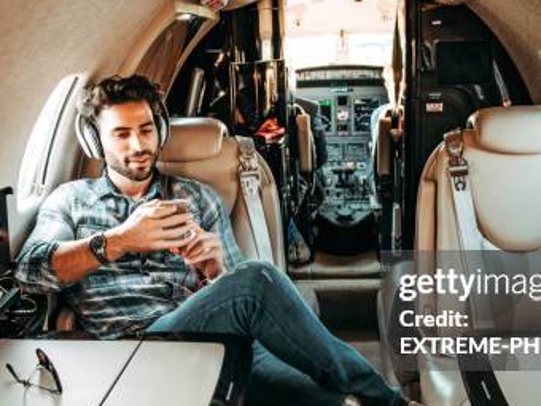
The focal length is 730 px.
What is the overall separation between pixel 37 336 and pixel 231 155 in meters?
1.21

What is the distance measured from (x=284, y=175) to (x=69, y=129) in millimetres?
2327

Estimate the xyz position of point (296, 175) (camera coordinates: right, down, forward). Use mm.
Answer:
(223, -229, 6203)

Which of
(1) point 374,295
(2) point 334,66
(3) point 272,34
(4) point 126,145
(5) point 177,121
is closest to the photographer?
(4) point 126,145

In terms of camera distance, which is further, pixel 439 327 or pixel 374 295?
pixel 374 295

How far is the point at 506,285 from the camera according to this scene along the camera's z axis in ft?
9.70

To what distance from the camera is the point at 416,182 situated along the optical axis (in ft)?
17.8

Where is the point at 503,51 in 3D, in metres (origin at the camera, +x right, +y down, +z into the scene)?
(1.72, -1.12, 5.37)

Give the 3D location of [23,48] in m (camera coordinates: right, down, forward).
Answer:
(-0.90, -0.56, 2.70)

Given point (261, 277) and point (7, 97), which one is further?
point (7, 97)

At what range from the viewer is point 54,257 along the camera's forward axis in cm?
244

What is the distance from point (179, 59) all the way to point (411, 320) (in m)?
3.03

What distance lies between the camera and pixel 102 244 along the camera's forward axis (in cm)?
235

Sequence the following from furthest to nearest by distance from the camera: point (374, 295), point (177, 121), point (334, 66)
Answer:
point (334, 66) > point (374, 295) > point (177, 121)

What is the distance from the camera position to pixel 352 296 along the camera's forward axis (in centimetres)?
458

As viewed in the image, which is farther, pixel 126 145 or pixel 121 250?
pixel 126 145

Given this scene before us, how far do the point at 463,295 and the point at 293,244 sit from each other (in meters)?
2.92

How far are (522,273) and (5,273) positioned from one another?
2021mm

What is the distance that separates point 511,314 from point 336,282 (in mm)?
1830

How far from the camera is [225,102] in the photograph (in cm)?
595

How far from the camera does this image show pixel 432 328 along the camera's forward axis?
9.46 feet

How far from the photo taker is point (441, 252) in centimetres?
290

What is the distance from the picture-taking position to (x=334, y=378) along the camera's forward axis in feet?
7.45
